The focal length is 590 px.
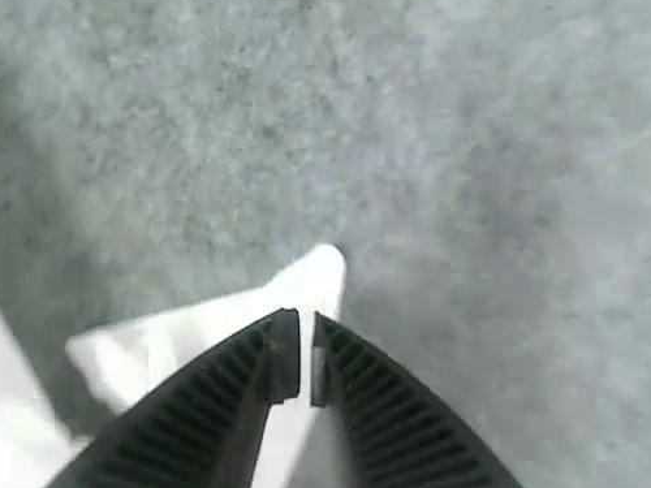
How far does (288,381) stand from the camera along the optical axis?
12.5 cm

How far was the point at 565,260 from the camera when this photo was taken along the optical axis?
171 mm

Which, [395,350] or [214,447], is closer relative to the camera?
[214,447]

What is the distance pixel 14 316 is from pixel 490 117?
4.93 inches

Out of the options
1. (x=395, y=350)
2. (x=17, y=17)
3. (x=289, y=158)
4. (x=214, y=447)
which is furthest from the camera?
(x=395, y=350)

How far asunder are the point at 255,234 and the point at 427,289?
0.165 ft

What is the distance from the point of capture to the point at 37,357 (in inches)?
5.41

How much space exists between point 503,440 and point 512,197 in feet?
0.248

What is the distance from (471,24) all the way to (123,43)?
84 millimetres

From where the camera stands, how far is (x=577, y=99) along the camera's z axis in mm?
160

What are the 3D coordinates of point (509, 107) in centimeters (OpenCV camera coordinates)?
(4.9, -3.6, 15.5)

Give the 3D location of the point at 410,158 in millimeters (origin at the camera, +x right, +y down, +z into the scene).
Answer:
(22, -22, 151)

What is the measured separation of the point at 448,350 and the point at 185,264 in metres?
0.078

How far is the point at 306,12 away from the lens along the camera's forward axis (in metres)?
0.135

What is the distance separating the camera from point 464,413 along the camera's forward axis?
17.4cm

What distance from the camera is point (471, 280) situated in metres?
0.164

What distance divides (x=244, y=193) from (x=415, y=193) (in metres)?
0.045

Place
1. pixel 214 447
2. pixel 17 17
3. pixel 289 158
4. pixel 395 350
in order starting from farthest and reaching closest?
pixel 395 350
pixel 289 158
pixel 17 17
pixel 214 447

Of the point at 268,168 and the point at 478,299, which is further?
the point at 478,299

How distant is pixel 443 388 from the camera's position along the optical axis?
170 mm

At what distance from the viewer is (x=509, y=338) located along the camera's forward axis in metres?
0.172

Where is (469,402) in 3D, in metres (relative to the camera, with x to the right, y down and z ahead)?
(0.042, 0.047, 0.173)

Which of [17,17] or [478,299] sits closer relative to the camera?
[17,17]
